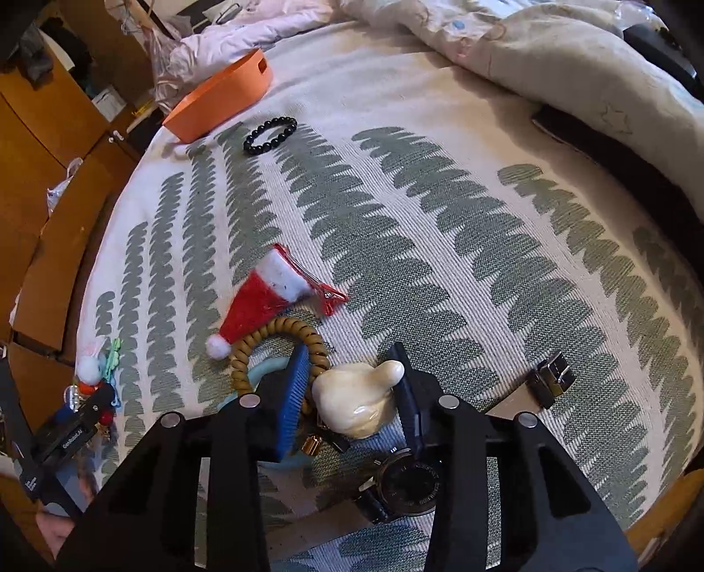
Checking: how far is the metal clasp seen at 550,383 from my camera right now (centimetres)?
~8.9 centimetres
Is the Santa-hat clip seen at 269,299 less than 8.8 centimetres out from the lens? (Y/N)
N
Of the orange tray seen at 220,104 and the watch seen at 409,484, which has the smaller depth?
the watch
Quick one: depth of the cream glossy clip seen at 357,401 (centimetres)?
~9.6 centimetres
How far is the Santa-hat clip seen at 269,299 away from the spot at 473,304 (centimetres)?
~10.0 centimetres
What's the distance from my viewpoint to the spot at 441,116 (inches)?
~7.8 inches
